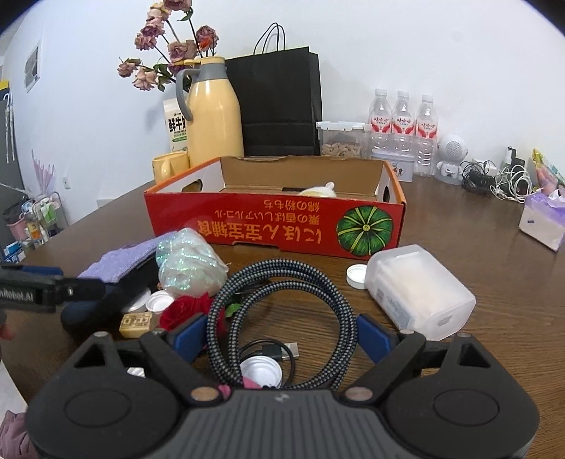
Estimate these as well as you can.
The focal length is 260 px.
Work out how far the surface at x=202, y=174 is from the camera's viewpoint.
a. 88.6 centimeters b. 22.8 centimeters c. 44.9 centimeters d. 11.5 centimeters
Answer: c
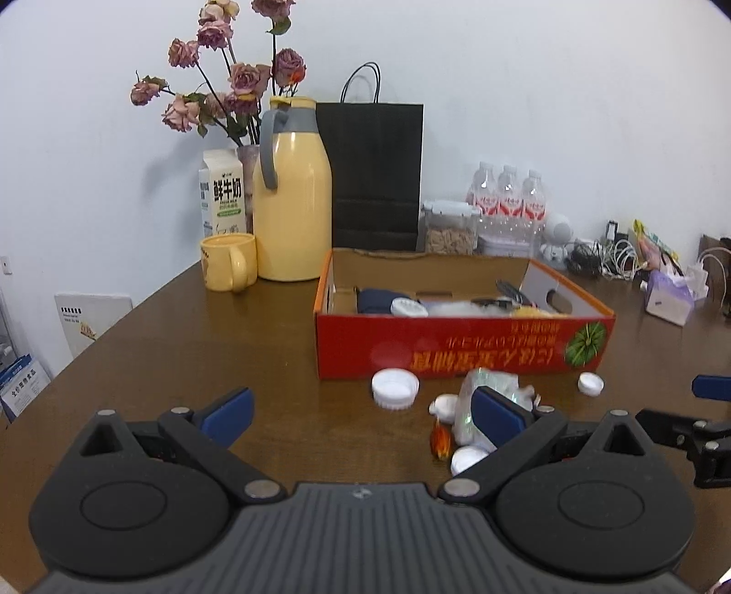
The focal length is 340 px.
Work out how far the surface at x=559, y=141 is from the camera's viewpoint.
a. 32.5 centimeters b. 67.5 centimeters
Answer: b
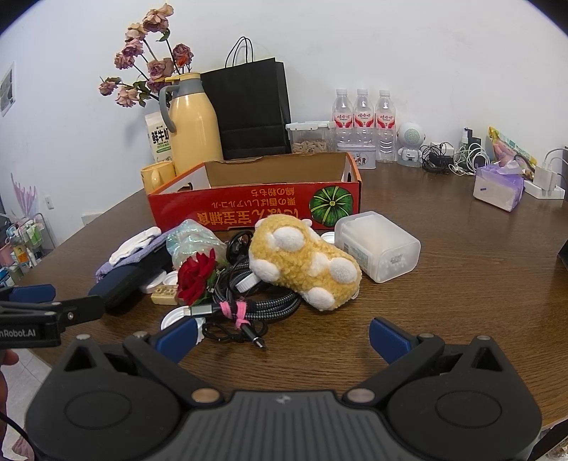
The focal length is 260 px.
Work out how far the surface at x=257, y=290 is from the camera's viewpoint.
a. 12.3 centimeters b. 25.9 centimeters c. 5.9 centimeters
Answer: b
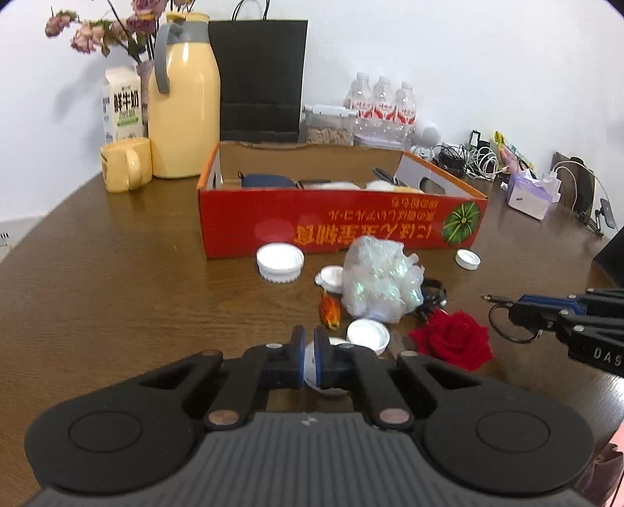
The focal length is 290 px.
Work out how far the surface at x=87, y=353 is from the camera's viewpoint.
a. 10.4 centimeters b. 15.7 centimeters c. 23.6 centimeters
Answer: b
